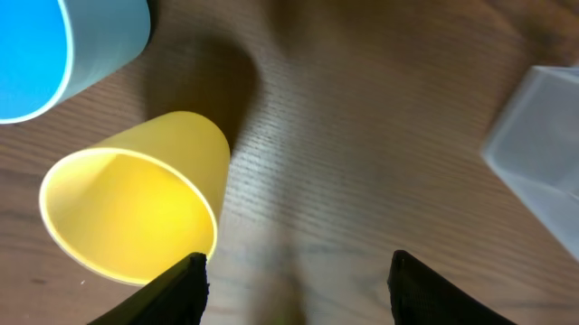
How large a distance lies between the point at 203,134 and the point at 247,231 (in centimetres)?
10.2

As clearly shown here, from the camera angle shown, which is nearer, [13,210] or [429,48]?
[429,48]

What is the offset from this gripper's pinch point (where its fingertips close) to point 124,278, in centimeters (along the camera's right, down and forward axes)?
(-8.1, 2.3, 4.7)

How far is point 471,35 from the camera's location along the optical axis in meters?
0.17

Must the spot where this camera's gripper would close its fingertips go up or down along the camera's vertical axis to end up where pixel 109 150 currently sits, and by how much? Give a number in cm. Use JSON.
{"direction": "up", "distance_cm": 3.9}

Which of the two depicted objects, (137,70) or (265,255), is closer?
(137,70)

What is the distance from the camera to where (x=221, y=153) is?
17.4cm

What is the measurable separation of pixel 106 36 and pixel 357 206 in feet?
0.61

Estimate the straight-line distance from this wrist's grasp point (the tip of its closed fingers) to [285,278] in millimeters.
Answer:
179

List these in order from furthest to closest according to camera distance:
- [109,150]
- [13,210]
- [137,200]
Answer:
[13,210] > [137,200] > [109,150]

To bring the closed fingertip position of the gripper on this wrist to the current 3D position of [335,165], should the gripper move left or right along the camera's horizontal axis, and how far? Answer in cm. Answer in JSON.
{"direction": "right", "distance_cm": 3.2}

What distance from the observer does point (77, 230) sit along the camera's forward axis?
14.0 centimetres

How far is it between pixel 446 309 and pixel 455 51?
0.17 meters

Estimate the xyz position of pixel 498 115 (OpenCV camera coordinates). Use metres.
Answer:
(0.137, -0.032, 0.193)

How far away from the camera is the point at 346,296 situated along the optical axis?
27.0 centimetres

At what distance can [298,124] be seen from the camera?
0.649ft

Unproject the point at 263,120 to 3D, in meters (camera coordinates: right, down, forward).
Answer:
(-0.019, -0.029, 0.197)

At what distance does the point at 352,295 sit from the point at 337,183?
0.12 m

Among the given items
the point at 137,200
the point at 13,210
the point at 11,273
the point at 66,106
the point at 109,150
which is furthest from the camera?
the point at 11,273

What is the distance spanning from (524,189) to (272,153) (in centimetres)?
18.9

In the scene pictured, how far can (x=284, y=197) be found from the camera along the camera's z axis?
0.22m

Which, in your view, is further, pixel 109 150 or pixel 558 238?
pixel 558 238

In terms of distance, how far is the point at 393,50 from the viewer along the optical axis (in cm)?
17.7

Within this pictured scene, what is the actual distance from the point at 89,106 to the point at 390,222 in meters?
0.23

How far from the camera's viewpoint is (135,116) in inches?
7.74

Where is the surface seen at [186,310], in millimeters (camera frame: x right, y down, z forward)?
(-29, 41, 81)

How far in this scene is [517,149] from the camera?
0.663ft
